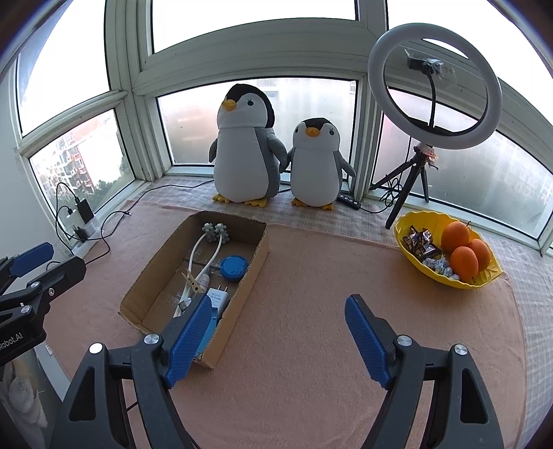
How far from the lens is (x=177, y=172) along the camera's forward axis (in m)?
0.69

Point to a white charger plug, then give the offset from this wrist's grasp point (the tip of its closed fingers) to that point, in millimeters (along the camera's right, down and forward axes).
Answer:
(218, 296), offset (-92, 50, 183)

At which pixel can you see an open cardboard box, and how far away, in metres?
(152, 276), 0.327 metres

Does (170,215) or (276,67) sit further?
(170,215)

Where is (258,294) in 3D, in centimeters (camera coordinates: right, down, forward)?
(-3.1, 9.1, 34.8)

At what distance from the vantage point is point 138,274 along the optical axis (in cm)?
38.1

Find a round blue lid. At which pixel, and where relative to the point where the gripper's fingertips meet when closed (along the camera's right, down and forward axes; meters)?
[234, 266], offset (-0.075, 0.009, 0.233)

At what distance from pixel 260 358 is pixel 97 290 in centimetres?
39.2

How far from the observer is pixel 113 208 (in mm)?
563

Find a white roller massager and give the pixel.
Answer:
(219,245)

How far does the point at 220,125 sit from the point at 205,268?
1.085 feet

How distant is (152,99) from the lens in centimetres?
51.5

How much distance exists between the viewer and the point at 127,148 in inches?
22.77

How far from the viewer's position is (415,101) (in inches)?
13.49

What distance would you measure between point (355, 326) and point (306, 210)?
0.43 m

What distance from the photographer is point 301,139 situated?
16.62 inches

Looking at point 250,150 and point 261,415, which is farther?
point 250,150

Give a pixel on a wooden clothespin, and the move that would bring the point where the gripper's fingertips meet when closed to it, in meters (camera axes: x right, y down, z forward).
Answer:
(191,280), offset (-0.139, 0.028, 0.189)

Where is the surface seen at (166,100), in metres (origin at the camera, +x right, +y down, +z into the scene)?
(-0.369, -0.467, 0.529)

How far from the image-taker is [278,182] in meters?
0.52

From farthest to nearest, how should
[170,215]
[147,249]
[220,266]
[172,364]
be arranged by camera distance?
[170,215], [147,249], [220,266], [172,364]

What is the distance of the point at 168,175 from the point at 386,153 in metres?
0.73
